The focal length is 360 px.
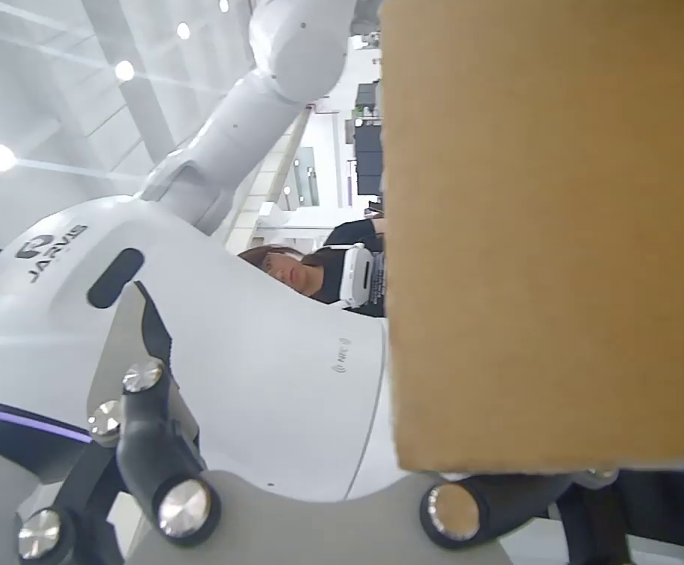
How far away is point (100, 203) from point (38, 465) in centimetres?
25.3

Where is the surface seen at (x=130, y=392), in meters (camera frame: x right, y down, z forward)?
(-0.048, 0.025, 0.079)

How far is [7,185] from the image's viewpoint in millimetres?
3266

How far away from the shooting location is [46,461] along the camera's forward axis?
29.8 centimetres

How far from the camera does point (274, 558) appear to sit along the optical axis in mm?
53

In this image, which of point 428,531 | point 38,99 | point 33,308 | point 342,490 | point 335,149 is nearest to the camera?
point 428,531

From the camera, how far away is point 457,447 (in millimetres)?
67

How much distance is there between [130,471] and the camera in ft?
0.221

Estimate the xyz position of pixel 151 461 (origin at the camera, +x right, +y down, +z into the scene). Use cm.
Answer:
(-3.7, 3.4, 6.8)

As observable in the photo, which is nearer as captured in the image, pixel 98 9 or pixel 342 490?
pixel 342 490

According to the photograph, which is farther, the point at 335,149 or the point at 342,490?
the point at 335,149

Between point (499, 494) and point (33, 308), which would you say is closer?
point (499, 494)

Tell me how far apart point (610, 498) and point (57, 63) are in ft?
17.234

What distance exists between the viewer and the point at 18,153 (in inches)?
130.43

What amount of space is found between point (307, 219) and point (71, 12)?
4.342 m

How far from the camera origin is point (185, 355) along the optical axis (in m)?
0.314

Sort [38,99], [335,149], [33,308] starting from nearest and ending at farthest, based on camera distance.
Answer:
[33,308]
[38,99]
[335,149]

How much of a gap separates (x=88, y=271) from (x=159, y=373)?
0.287 m

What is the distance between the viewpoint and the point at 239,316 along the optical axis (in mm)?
351

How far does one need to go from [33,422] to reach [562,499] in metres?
0.357

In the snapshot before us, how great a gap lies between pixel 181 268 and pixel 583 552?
1.187ft

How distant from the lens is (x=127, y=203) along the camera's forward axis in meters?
0.379

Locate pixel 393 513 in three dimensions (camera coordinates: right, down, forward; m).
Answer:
(0.008, 0.038, 0.058)
